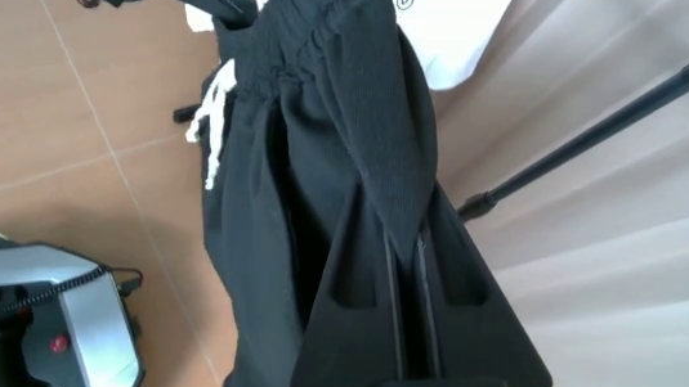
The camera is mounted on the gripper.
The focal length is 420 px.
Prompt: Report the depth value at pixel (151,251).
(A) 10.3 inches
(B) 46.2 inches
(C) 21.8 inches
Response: B

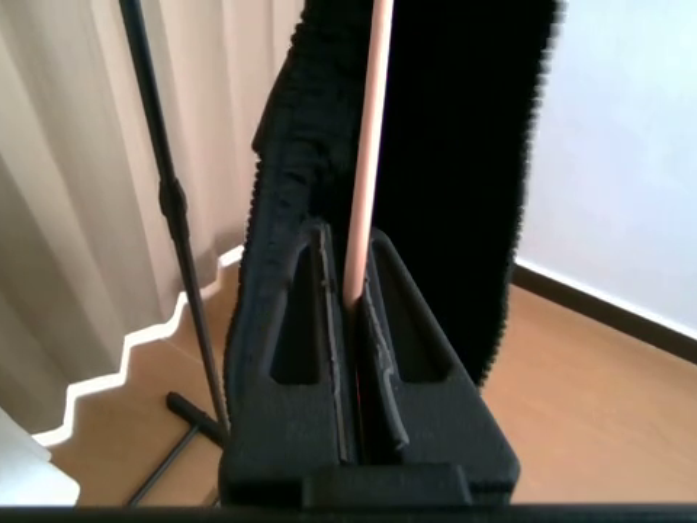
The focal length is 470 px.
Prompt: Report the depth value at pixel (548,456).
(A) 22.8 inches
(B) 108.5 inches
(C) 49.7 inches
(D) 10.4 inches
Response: C

